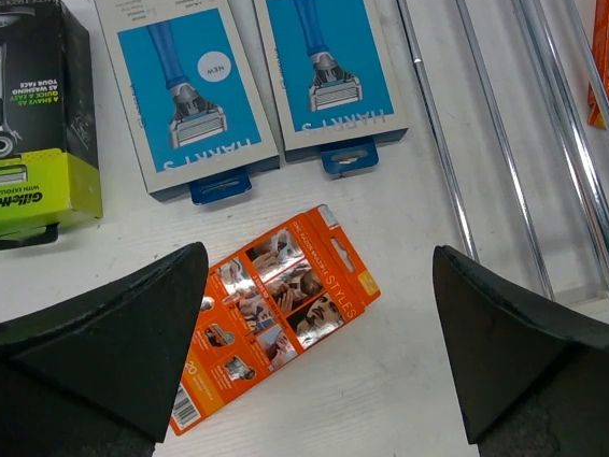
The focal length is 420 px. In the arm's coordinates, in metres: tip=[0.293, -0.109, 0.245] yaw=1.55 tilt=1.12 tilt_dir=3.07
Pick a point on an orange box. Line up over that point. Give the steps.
Orange box: at (298, 284)
Where the gripper would land: (306, 280)
Gap right in the image: about -0.007 m
Gap up in the image: about -0.003 m
Image right, in the arm's axes = (cos(yaw), sin(yaw)) = (cos(1.55), sin(1.55)) = (0.021, 1.000)
Image up, in the arm's axes = (-sin(yaw), cos(yaw)) = (-1.000, 0.021)
Move = gap right * image right + gap up * image up = -0.007 * (0.021, 1.000) + (-0.003) * (-1.000, 0.021) = (0.003, -0.007) m
New position = tip + move = (0.293, -0.109) + (0.003, -0.007) = (0.296, -0.116) m
Length of the move = sqrt(0.003^2 + (-0.007)^2) = 0.008 m
Lined up already (within 0.02 m)? 0.008 < 0.02, so yes
